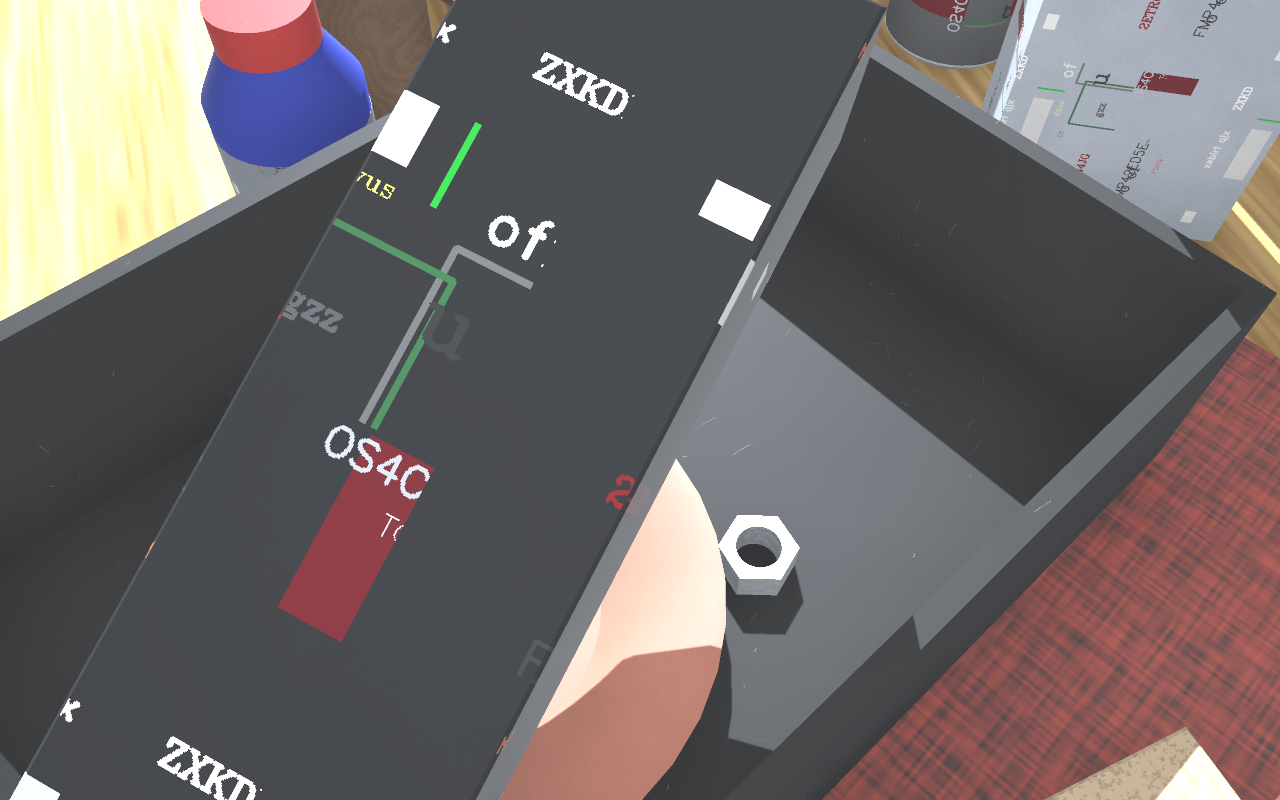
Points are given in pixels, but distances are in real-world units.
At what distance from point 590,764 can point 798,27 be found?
0.173 meters

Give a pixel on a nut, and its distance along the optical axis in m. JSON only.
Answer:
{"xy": [766, 537], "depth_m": 0.307}

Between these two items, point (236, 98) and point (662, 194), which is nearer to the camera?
point (662, 194)

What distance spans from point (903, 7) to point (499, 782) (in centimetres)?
34.0

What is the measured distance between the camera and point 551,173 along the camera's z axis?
7.50 inches

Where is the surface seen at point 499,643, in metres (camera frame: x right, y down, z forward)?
(-0.023, 0.040, 0.181)

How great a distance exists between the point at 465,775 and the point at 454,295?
3.13 inches

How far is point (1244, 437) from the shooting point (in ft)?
1.110

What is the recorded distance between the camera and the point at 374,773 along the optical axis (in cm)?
18.0

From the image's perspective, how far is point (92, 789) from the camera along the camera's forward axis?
18.2 cm

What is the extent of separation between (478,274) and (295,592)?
0.062 metres

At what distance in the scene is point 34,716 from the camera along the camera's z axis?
0.280 meters

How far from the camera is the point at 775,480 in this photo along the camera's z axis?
12.74 inches

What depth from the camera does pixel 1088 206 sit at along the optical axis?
0.294 metres

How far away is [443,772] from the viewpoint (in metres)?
0.179

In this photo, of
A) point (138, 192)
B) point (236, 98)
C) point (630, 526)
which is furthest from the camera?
point (138, 192)

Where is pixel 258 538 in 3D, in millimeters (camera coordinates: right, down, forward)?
(-64, 23, 186)

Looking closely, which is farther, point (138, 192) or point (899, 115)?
point (138, 192)
